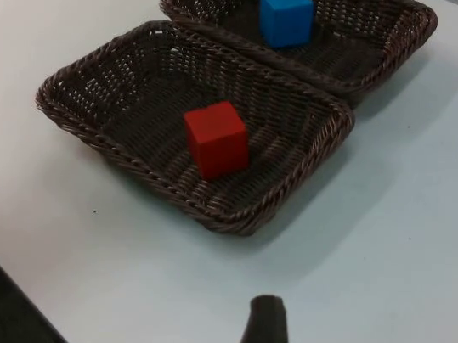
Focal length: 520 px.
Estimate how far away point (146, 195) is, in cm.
51.4
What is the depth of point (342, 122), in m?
0.479
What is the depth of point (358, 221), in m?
0.482
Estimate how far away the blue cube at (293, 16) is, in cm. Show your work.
Actual size: about 6.8 cm
Edge pixels: (259, 16), (313, 16)
Size in the image = 313 - 259 = 54 px
Depth = focal length * actual size / size in the image = 520 * 6.8 / 54 = 65.5 cm
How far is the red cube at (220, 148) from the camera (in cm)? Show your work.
Actual size: about 6.8 cm
Edge pixels: (208, 106), (228, 173)
Size in the image = sqrt((228 - 208)^2 + (173 - 106)^2) = 70 px
Depth = focal length * actual size / size in the image = 520 * 6.8 / 70 = 50.5 cm
